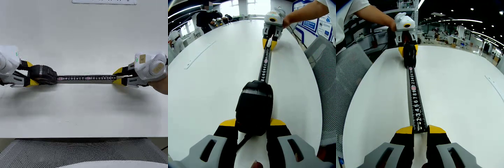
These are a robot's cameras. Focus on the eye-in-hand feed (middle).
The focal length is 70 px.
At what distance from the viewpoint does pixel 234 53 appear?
0.298 metres

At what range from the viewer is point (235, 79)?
21.0 centimetres

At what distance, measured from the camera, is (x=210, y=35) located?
2.007ft

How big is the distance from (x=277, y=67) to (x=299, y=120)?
0.589 feet

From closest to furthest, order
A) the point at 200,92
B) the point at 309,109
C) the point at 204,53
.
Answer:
the point at 309,109, the point at 200,92, the point at 204,53

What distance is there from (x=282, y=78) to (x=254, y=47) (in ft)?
0.676

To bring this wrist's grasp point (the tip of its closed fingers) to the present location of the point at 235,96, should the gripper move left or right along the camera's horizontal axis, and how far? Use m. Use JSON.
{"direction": "left", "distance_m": 0.051}

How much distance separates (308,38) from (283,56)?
2.693 metres

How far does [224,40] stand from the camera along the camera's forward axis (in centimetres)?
41.3

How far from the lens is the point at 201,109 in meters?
0.159

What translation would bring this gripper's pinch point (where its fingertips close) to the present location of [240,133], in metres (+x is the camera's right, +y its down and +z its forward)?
(-0.034, 0.043, 0.013)

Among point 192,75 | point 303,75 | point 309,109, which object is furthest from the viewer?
point 192,75

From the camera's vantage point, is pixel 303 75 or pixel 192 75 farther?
pixel 192 75

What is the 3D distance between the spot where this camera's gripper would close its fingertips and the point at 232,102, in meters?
0.082

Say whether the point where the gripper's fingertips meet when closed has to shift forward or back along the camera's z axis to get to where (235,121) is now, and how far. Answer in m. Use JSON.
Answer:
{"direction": "back", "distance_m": 0.019}

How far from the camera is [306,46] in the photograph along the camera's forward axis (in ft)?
6.169

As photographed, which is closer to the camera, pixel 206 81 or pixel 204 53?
pixel 206 81

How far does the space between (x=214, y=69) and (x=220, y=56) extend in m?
0.087

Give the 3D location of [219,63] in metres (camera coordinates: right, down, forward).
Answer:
(-0.128, -0.082, 0.263)

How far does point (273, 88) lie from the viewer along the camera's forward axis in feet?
0.619

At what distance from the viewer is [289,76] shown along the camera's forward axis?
21.0cm

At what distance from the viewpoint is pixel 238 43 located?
0.358 metres

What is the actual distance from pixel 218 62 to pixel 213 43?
27.2cm

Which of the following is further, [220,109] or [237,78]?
[237,78]

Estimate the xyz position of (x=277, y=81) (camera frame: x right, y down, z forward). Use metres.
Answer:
(0.074, -0.007, 0.200)

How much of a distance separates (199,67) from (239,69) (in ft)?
0.654

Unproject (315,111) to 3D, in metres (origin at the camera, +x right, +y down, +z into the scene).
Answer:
(0.175, 0.077, 0.138)
